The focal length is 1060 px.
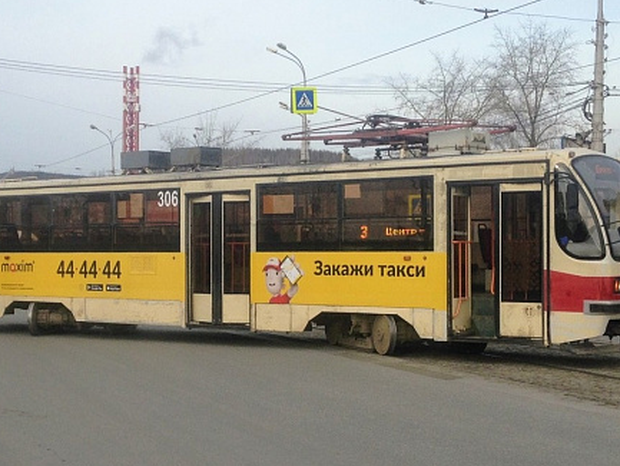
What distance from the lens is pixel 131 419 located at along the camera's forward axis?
36.0 ft

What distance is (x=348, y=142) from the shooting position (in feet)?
73.7

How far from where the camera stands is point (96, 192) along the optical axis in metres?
20.6

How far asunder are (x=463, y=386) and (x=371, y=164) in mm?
5066

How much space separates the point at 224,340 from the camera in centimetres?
2032

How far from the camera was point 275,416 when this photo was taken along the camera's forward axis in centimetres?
1107

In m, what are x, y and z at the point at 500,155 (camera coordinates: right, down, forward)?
(2.85, -1.16, 16.15)

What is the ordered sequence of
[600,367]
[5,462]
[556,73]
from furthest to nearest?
[556,73]
[600,367]
[5,462]

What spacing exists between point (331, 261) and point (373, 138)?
6572 mm

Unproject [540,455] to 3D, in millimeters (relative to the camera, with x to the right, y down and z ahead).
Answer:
(1924, 1860, 8991)

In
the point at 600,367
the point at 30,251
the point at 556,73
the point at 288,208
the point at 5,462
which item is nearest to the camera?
the point at 5,462

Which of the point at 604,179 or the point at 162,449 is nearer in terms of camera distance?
the point at 162,449

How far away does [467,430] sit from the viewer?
10147 mm

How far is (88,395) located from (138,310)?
7.11 m

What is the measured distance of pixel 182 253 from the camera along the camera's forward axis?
63.6ft

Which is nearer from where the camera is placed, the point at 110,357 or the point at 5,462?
the point at 5,462

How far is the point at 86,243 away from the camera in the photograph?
67.9 feet

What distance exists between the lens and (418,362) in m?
16.1

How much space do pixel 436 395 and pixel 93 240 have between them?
1000cm

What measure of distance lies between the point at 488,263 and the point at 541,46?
32052mm

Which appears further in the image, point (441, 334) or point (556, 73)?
point (556, 73)

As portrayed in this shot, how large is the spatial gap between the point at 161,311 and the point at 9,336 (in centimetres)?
388

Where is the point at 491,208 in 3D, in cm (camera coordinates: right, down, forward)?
(270, -36, 1597)
